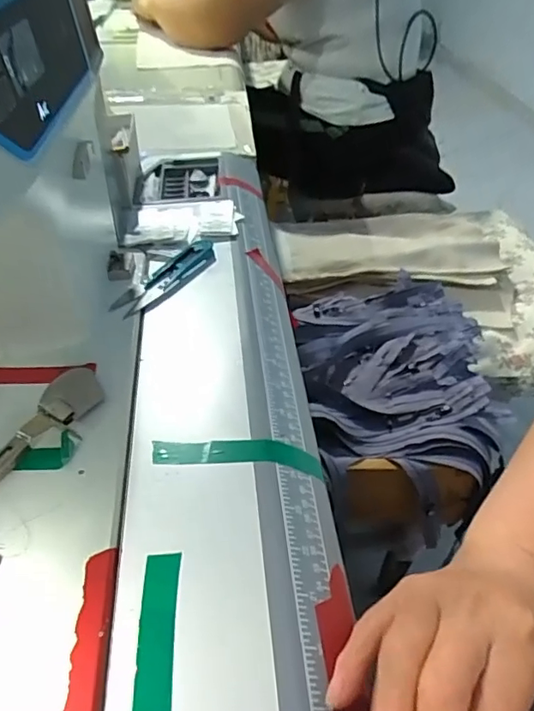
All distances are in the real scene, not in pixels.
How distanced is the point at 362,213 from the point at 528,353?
61.4 cm

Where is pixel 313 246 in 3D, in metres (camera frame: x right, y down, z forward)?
(0.083, -0.198, 1.031)

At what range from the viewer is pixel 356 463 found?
612mm

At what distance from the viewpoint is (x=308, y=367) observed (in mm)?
690

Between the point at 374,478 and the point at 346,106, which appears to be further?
the point at 346,106

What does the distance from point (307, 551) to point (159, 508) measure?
86 mm

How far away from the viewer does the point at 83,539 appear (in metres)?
0.273

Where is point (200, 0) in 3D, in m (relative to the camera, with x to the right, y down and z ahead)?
(-0.118, -0.611, 0.996)

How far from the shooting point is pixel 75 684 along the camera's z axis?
0.720 feet

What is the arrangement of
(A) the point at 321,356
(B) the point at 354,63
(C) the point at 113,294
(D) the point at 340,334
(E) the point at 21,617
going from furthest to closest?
1. (B) the point at 354,63
2. (D) the point at 340,334
3. (A) the point at 321,356
4. (C) the point at 113,294
5. (E) the point at 21,617

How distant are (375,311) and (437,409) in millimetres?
195

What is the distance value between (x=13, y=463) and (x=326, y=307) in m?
0.580

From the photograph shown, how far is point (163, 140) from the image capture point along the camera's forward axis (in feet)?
2.275

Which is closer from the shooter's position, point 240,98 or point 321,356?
point 321,356

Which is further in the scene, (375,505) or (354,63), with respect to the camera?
(354,63)

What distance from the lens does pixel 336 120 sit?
4.081 feet

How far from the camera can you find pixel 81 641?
0.234m

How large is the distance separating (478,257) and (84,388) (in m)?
0.852

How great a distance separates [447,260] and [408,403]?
1.324 ft

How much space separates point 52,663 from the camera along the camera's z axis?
22.5 cm

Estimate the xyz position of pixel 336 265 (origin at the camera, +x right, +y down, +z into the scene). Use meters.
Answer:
(0.119, -0.154, 0.974)

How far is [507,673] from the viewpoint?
20.9 centimetres

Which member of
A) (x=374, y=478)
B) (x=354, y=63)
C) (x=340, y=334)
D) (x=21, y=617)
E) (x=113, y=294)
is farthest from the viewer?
(x=354, y=63)
